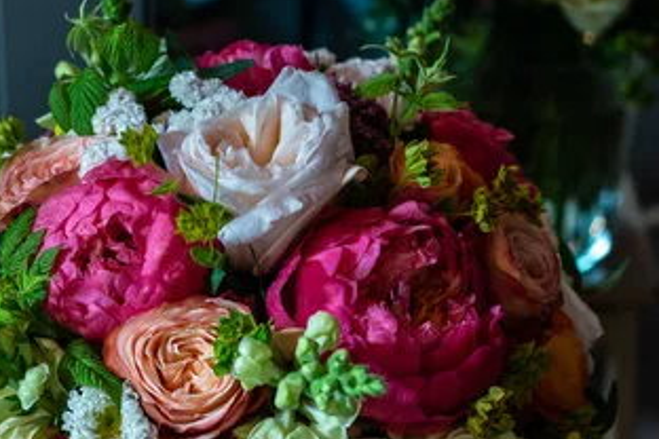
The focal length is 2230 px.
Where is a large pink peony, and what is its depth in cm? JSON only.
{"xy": [400, 309], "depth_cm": 101.6}
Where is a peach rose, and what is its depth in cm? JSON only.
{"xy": [180, 374], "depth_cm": 101.7}
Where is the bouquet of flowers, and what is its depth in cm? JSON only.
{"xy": [254, 427], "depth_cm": 102.7}
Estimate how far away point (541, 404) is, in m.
1.11
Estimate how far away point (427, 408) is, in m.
1.03
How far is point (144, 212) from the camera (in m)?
1.04
